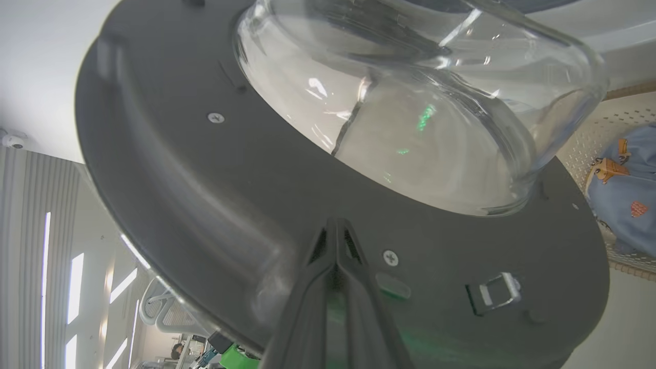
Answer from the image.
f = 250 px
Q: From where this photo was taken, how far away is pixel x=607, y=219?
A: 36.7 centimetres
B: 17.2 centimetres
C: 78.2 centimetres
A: A
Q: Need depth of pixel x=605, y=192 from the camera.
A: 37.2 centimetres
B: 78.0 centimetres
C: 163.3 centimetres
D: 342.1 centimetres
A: A
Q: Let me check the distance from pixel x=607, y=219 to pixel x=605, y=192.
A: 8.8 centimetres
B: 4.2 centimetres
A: B
